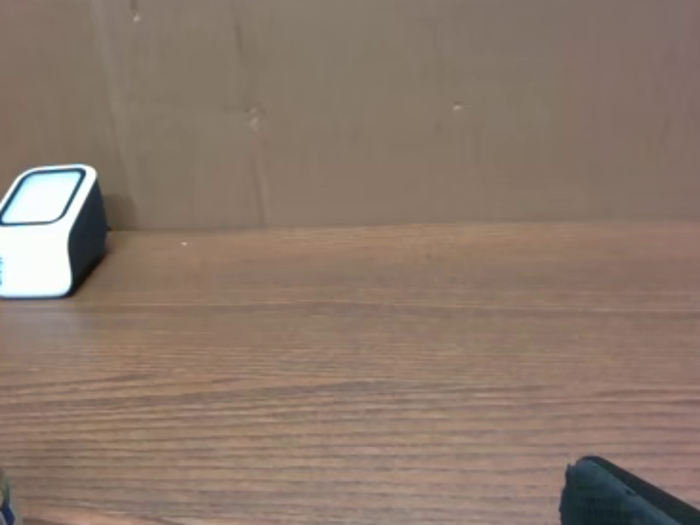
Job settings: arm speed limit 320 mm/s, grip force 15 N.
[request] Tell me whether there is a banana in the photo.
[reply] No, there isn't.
[request] Is the camera closer to the cardboard wall near (428, 73) than to the point at (643, 512)? Yes or no?
[reply] no
[request] Of the point at (226, 441) and the point at (527, 153), which has the smaller depth?
[reply] the point at (226, 441)
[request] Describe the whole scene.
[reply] A brown wood-grain surface runs up to a plain, scuffed brown panel at the back. A white and dark boxy object with a rounded square top sits at the left, and a dark object, possibly part of the gripper, pokes in at the bottom right. A sliver of something else shows at the lower left edge, and most of the surface is empty.
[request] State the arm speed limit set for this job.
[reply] The arm speed limit is 320 mm/s.
